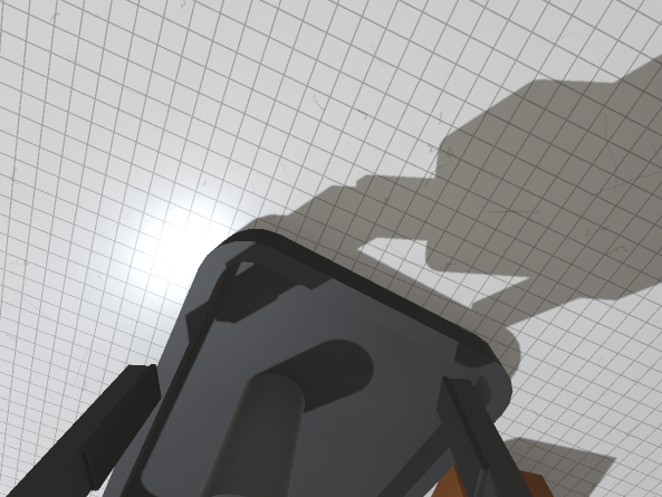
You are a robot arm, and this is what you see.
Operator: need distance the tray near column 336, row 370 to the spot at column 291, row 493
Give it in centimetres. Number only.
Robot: 8.1
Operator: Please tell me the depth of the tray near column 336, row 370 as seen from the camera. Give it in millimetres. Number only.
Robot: 139
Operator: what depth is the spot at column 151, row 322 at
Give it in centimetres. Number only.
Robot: 14.0
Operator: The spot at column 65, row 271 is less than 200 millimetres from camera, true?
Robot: yes
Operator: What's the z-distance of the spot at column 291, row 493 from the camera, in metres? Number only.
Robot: 0.167
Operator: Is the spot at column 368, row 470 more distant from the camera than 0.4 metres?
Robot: no
